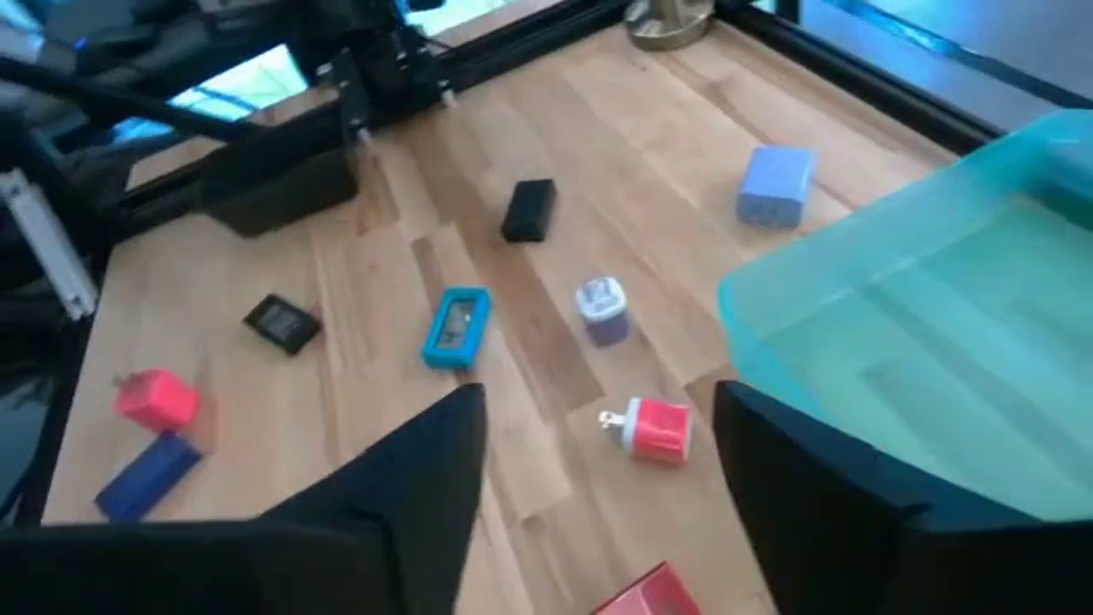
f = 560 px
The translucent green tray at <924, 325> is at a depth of 337mm.
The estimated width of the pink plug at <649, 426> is 35mm.
